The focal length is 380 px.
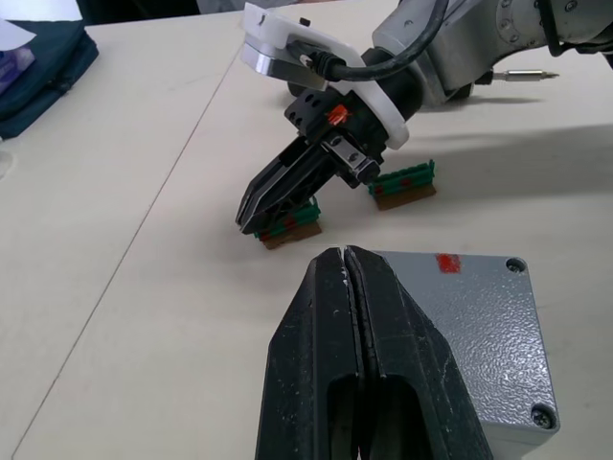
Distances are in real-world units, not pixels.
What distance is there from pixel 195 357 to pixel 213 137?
224 millimetres

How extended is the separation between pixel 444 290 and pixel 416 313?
98mm

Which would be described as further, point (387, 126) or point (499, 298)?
point (387, 126)

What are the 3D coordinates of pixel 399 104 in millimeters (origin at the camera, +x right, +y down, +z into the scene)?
(56, -76, 225)

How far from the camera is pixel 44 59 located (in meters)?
0.464

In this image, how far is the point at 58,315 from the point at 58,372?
45 mm

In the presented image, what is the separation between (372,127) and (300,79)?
49 millimetres

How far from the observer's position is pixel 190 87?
1.462 ft

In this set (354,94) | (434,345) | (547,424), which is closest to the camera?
(434,345)

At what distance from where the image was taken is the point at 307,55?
188mm

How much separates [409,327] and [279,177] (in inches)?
7.19

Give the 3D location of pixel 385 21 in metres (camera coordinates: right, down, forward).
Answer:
(0.047, -0.126, 0.223)

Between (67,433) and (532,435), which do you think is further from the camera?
(67,433)

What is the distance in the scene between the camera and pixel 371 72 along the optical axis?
0.179 metres

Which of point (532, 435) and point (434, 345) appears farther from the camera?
point (532, 435)

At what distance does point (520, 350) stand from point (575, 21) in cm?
17.8

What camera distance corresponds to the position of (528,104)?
1.037 feet

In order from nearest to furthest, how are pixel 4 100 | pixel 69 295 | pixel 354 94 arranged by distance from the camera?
pixel 354 94
pixel 69 295
pixel 4 100

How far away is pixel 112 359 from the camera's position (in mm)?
239

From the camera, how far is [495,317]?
0.148 meters

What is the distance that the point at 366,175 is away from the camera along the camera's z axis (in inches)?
8.44

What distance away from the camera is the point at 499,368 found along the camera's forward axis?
135 millimetres

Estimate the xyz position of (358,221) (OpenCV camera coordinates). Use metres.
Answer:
(0.036, -0.006, 0.265)
